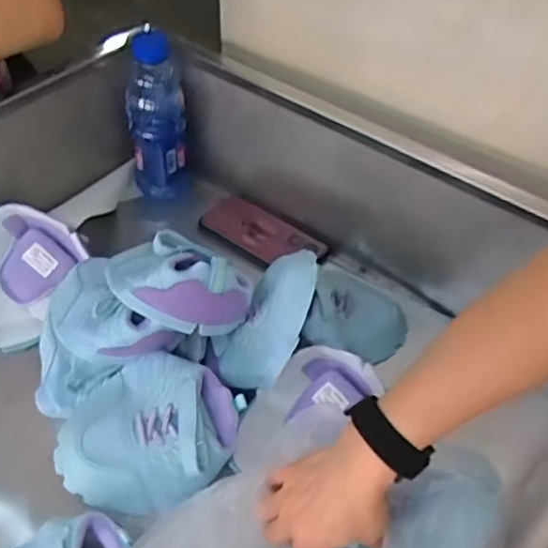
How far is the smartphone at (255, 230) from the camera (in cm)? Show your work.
Edges: (217, 202), (319, 259)
True size across the line of sight ≈ 15.2 cm
Apparent size = √((319 - 217)² + (259 - 202)²) = 117 px
Focal length ≈ 620 px
Depth = focal length · true size / apparent size = 620 · 15.2 / 117 = 80.5 cm
